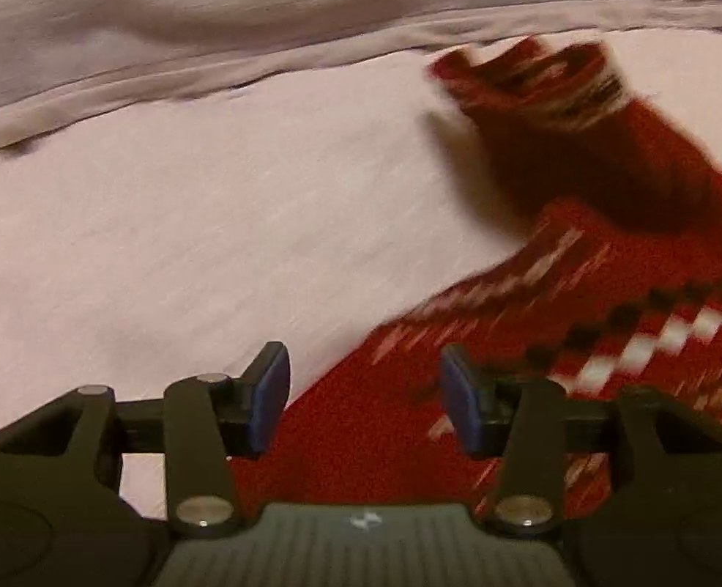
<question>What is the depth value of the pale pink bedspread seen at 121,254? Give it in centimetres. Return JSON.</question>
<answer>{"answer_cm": 24.2}</answer>
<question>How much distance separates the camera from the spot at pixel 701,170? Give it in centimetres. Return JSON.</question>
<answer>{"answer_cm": 24.8}</answer>
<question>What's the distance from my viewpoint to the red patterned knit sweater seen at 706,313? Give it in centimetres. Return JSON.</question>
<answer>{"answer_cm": 22.5}</answer>
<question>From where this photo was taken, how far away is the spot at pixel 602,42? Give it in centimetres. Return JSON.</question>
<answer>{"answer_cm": 32.4}</answer>
